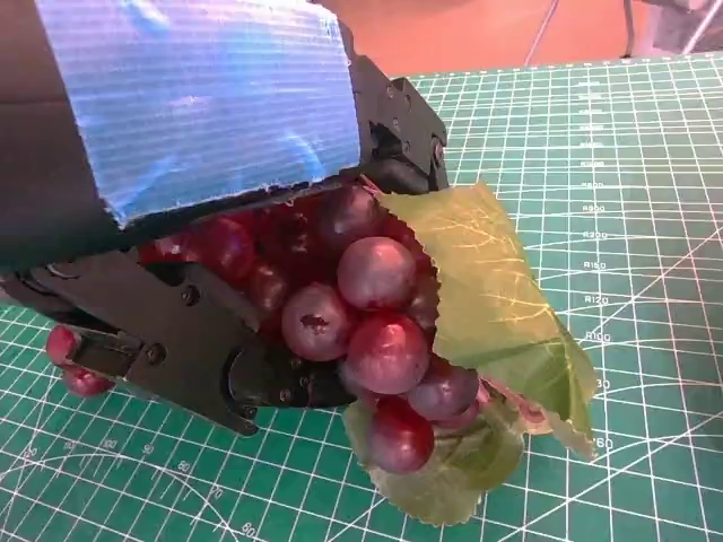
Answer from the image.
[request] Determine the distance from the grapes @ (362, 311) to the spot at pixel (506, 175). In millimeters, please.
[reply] About 143 millimeters
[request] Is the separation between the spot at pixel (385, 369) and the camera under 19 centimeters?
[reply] Yes
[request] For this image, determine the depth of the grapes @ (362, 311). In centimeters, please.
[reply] About 10.3 centimeters
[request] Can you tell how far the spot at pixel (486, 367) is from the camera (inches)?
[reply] About 3.4 inches
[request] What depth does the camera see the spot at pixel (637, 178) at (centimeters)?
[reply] About 19.4 centimeters
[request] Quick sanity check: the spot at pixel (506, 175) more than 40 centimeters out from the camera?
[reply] No
